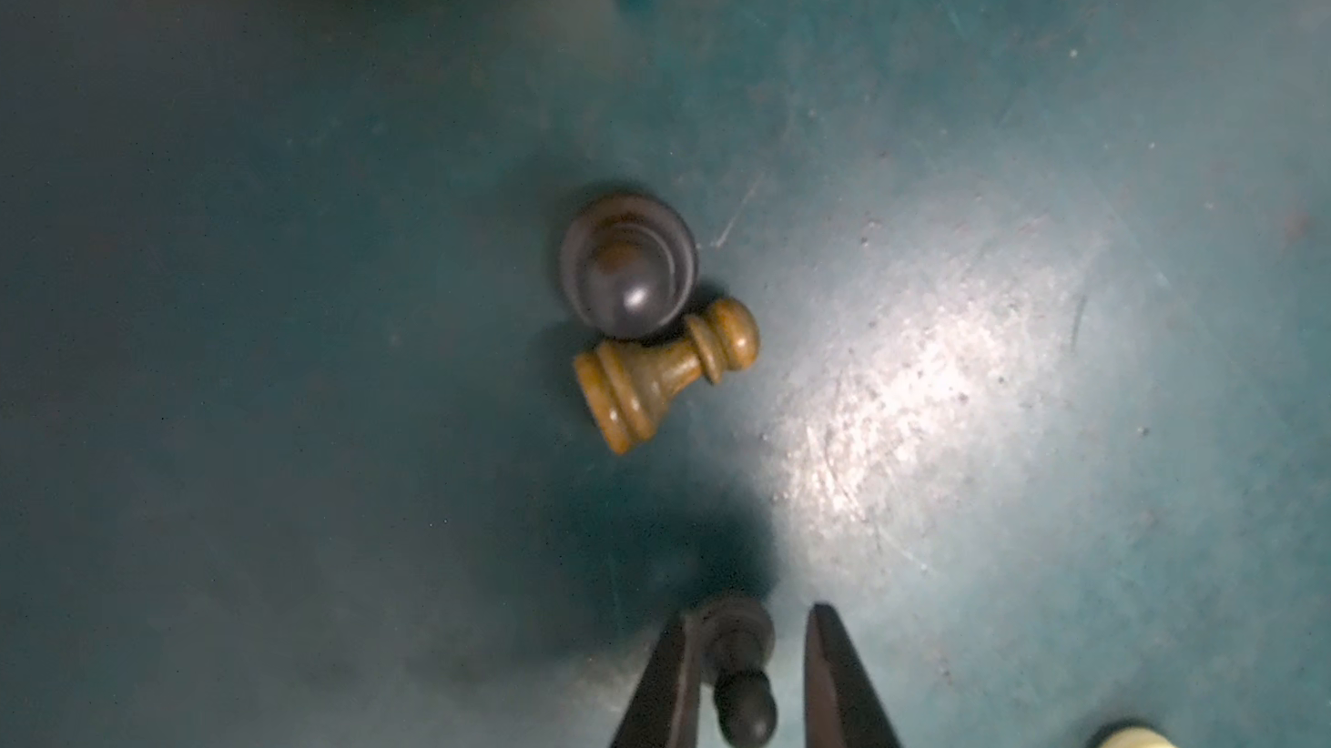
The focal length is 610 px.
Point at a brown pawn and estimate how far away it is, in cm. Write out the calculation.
Location: (627, 376)
Opposite edges: (590, 410), (754, 321)
Apparent size = sqrt((754 - 590)^2 + (410 - 321)^2) = 187 px
True size: about 2.6 cm
Distance = focal length * true size / apparent size = 610 * 2.6 / 187 = 8.5 cm
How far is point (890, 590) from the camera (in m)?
0.111
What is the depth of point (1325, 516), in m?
0.125
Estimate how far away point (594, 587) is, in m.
0.102
